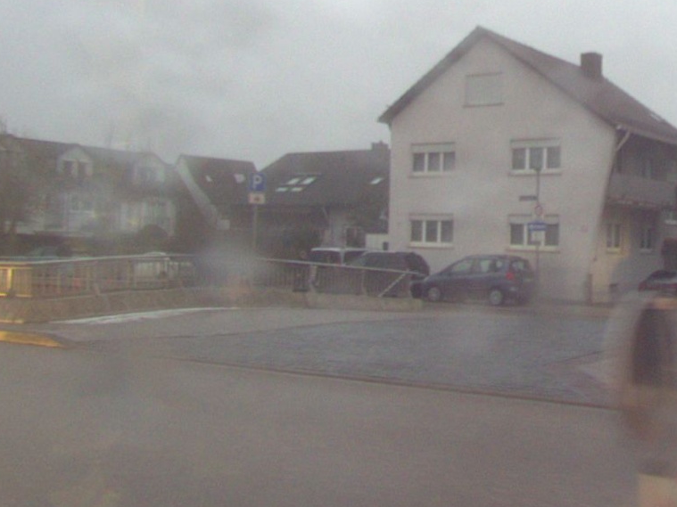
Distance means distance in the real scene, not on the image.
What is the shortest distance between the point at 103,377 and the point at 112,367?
0.73 meters

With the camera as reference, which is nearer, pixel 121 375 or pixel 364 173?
pixel 121 375

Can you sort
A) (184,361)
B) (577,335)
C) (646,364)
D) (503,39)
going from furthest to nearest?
(503,39) > (577,335) > (184,361) > (646,364)

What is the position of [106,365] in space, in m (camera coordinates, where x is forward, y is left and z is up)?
(11.51, 2.67, -1.29)

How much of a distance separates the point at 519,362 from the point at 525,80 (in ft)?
78.9

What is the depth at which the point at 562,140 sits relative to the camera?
103 feet

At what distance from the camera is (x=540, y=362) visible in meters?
10.0

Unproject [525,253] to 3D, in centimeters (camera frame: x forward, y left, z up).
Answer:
(3238, -695, -2)

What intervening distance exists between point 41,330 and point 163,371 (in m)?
5.03

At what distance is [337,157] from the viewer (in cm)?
6027

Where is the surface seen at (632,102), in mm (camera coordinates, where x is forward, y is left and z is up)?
(38629, -13354, 6692)

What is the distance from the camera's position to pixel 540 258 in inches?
1259

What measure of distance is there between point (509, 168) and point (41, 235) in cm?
3748

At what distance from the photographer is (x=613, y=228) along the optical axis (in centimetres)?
3275

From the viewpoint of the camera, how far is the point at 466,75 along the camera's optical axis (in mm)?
34292

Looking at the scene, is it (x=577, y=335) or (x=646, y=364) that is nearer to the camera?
(x=646, y=364)

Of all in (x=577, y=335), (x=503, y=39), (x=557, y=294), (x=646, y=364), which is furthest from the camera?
(x=503, y=39)

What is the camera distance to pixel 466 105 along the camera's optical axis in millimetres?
34410

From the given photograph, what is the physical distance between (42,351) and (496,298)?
17782 millimetres

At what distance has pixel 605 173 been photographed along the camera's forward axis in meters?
30.2

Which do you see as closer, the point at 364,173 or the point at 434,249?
the point at 434,249

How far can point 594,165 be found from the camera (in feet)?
99.8

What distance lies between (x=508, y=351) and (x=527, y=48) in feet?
89.0
